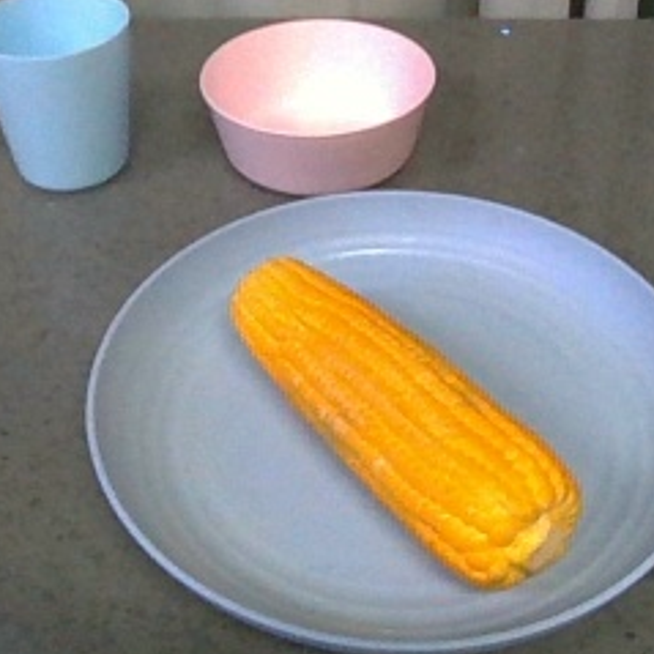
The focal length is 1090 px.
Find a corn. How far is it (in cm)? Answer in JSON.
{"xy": [455, 466], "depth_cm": 33.7}
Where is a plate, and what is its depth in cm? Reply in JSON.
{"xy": [217, 480], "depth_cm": 38.3}
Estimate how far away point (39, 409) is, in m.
0.421
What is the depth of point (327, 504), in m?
0.373
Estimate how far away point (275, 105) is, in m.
0.589
